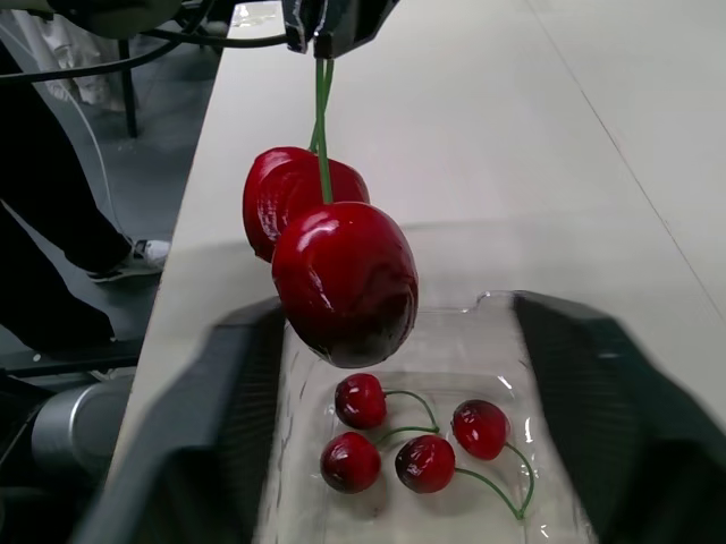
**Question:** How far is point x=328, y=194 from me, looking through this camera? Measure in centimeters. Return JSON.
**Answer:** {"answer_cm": 10.0}

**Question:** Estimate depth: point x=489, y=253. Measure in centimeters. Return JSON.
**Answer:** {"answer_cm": 33.3}

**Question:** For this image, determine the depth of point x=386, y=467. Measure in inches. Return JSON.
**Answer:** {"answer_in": 9.8}

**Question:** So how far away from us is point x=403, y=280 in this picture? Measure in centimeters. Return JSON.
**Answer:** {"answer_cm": 8.4}

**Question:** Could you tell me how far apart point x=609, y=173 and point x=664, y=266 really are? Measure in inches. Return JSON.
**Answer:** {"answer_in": 4.0}

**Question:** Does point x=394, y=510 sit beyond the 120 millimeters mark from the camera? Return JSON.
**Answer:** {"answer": true}

